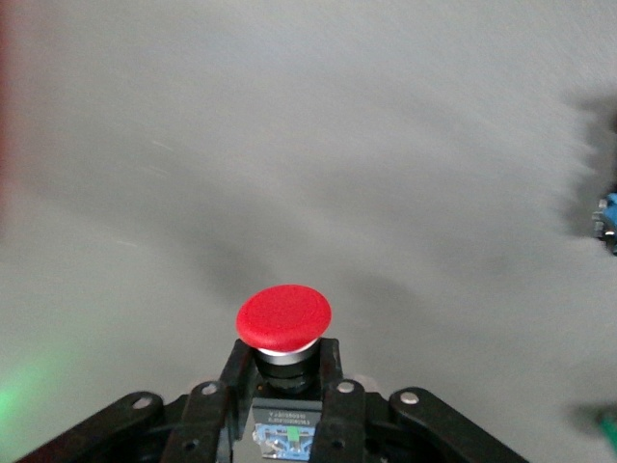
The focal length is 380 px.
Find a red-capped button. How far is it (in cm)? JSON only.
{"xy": [283, 317], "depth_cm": 14.4}
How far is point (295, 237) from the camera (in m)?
0.243
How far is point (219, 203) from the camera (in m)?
0.243
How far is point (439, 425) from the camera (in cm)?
9.7
